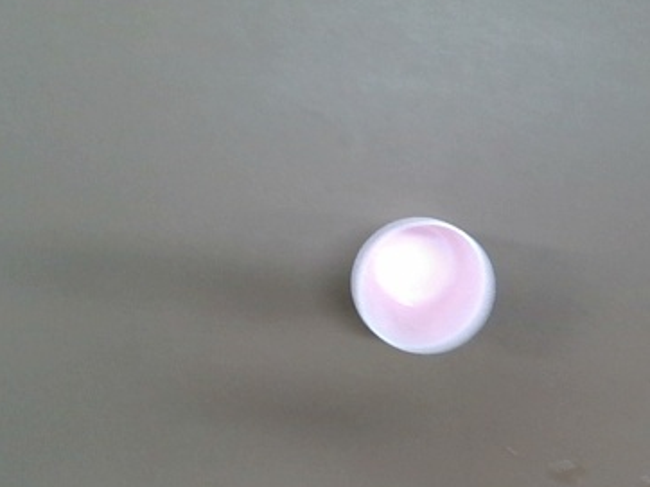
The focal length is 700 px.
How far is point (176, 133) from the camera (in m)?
0.447
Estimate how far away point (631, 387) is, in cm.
50.7
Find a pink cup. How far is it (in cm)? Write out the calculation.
Location: (421, 275)
Edge pixels: (352, 285), (494, 285)
Apparent size = 494 - 352 = 142 px
True size ≈ 8.5 cm
Depth = focal length * true size / apparent size = 700 * 8.5 / 142 = 41.9 cm
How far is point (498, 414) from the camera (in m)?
0.506
